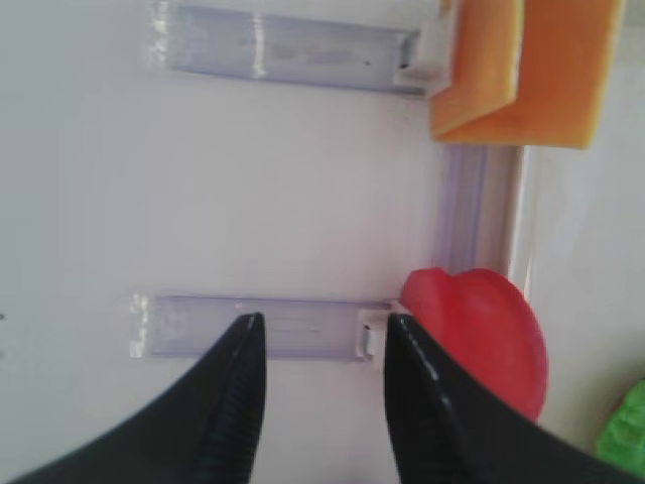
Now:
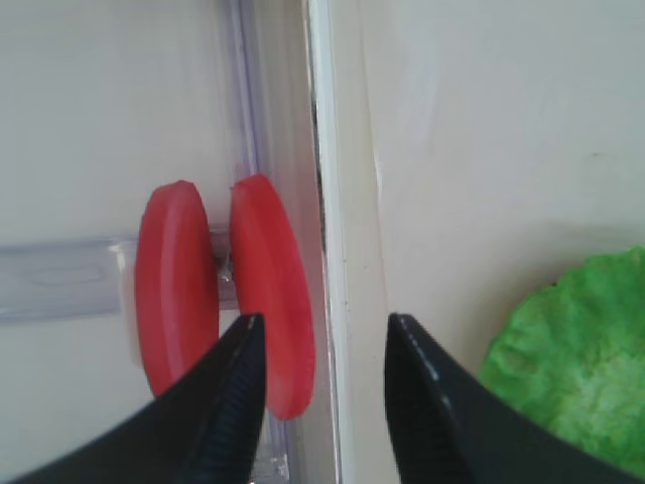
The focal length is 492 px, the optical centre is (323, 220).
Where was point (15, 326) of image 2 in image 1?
hidden
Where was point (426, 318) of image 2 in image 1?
[552, 394]
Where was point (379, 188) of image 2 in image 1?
[532, 289]
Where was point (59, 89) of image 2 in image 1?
[325, 190]
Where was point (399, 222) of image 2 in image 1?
[543, 317]
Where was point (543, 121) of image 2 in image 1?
out of view
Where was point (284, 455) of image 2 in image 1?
out of view
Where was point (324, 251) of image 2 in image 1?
hidden
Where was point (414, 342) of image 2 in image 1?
on the gripper
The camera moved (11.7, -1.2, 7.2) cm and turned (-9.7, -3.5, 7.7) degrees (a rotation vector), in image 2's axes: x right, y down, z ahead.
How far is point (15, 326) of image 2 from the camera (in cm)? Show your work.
In image 1: hidden, so can't triangulate
Depth ≈ 21.7 cm
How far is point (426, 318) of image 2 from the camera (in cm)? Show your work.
In image 1: (552, 394)
Lens distortion: small
Corrected for the turn = (552, 394) rotated by (9.7, 3.5, -7.7) degrees = (596, 276)
Parallax in x = 596 − 426 = 170 px
Pixels from centre = 596 − 323 = 273 px
Depth = (focal length × move right − pixels from centre × move ahead) ÷ parallax = (492 × 11.7 − 273 × 7.2) ÷ 170 = (5756.4 − 1965.6) ÷ 170 = 3790.8 ÷ 170 = 22.3 cm
